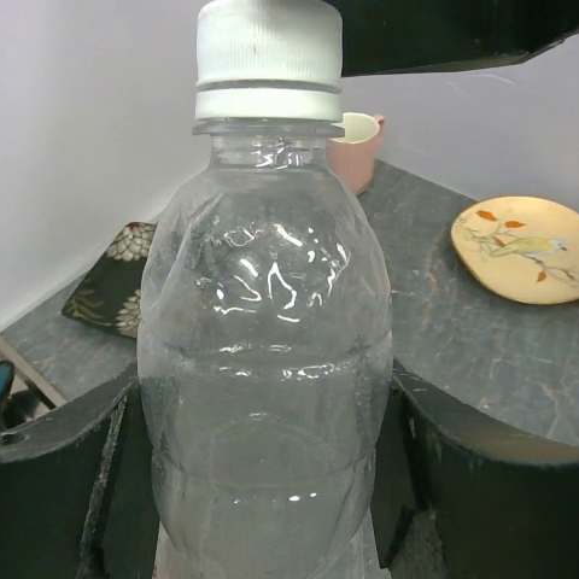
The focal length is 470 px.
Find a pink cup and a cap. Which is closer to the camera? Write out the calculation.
Pink cup: pixel (352, 153), depth ≈ 68.5 cm
Cap: pixel (269, 53), depth ≈ 8.5 cm
Depths: 8.5 < 68.5
Answer: cap
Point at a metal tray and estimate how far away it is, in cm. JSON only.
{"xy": [33, 398], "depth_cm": 58.1}
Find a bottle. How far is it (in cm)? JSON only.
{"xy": [263, 349], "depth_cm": 8.5}
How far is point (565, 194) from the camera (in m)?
0.686
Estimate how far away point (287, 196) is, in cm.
9.0
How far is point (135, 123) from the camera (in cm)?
69.8
